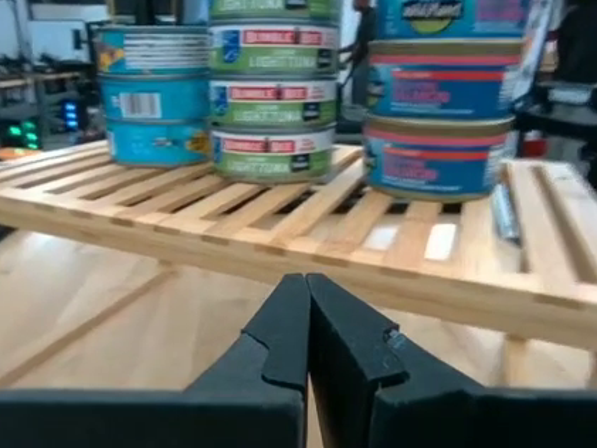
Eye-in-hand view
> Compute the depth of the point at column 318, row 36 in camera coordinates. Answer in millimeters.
277 mm
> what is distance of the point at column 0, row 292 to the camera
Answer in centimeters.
48.8 cm
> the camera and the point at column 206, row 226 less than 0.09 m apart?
No
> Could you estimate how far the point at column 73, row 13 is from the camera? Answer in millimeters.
4771 mm
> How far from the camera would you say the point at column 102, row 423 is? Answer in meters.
0.034 m
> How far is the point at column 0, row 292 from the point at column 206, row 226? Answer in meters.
0.400 m
